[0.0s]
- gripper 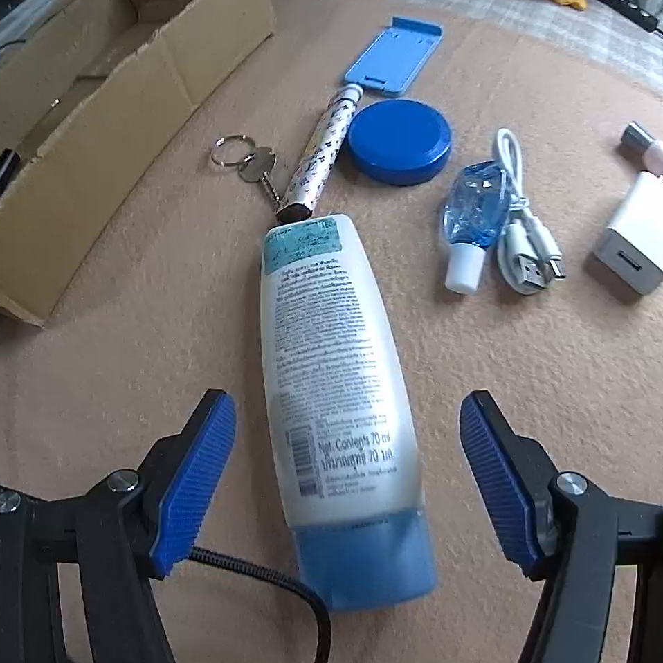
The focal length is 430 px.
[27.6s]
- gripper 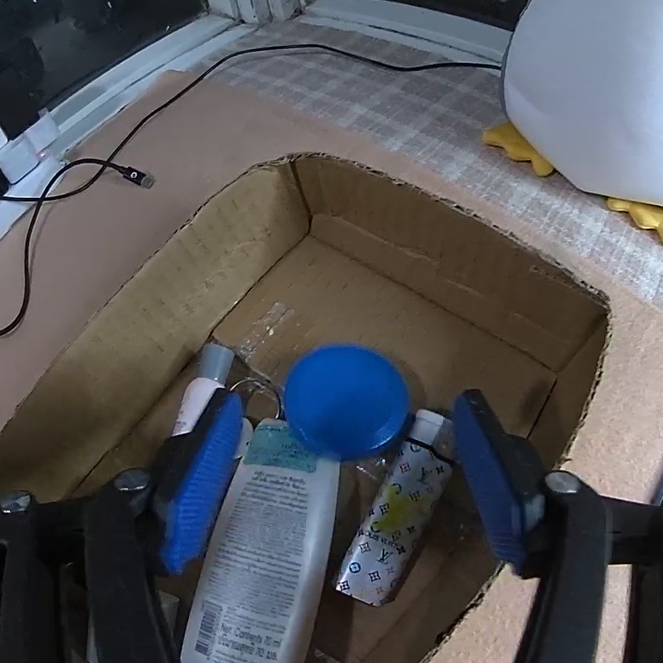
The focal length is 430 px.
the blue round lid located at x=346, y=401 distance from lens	16.2 cm
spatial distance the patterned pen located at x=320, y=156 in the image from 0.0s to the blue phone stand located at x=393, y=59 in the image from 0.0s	10.1 cm
